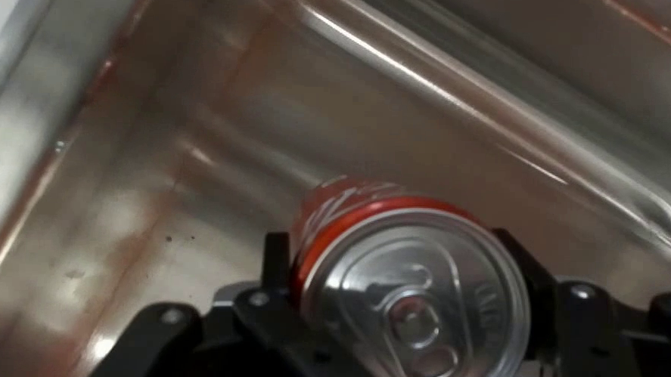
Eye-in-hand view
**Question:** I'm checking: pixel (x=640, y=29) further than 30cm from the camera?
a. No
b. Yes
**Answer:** a

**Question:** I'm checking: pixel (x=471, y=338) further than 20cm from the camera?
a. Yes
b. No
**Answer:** b

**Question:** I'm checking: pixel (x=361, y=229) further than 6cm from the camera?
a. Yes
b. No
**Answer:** a

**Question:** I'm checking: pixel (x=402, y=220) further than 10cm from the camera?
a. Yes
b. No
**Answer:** a

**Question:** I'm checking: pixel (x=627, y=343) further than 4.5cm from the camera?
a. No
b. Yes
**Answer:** b

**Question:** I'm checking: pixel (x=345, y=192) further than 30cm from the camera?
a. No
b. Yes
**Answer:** a

